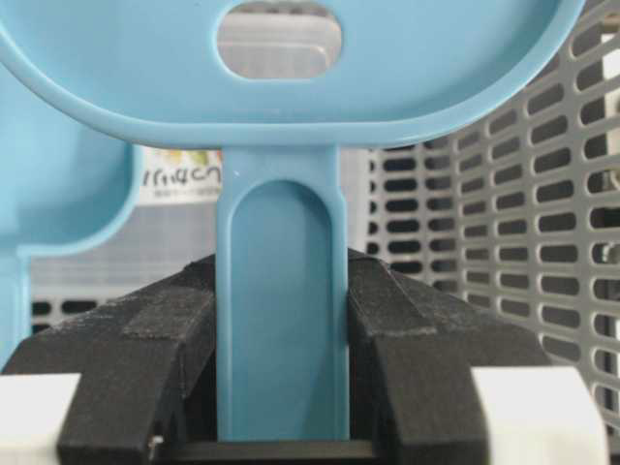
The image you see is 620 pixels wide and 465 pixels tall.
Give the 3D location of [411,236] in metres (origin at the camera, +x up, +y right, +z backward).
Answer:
(-0.006, 0.075, -0.414)

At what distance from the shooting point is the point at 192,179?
342mm

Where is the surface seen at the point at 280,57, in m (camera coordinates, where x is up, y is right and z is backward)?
(0.099, -0.011, -0.358)

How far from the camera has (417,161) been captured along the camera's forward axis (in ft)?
1.37

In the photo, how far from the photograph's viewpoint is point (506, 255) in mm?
360

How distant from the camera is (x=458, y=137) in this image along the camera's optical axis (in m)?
0.40

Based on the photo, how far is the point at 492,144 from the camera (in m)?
0.36

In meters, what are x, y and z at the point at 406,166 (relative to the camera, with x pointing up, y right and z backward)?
(0.043, 0.074, -0.422)

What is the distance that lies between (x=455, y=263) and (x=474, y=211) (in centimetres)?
4.0

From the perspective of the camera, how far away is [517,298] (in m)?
0.33

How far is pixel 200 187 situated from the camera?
342mm

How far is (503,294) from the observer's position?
1.142ft

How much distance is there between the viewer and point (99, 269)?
13.18 inches
